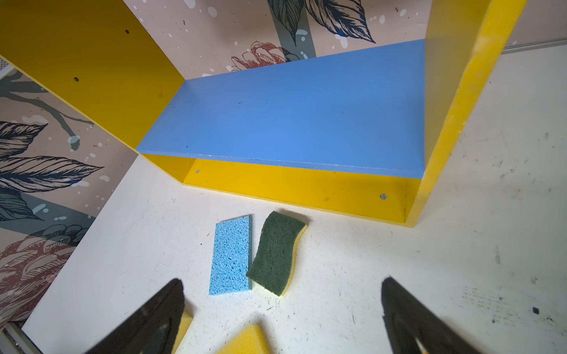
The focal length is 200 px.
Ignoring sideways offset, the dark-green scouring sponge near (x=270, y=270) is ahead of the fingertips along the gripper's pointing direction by 15 cm.
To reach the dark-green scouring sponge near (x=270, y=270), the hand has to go left.
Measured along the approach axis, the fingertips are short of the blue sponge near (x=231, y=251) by 20 cm.
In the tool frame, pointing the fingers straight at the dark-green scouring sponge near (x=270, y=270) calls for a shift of 2 cm to the left and 18 cm down.
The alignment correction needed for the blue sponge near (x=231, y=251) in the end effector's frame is 9 cm to the left and 19 cm down.
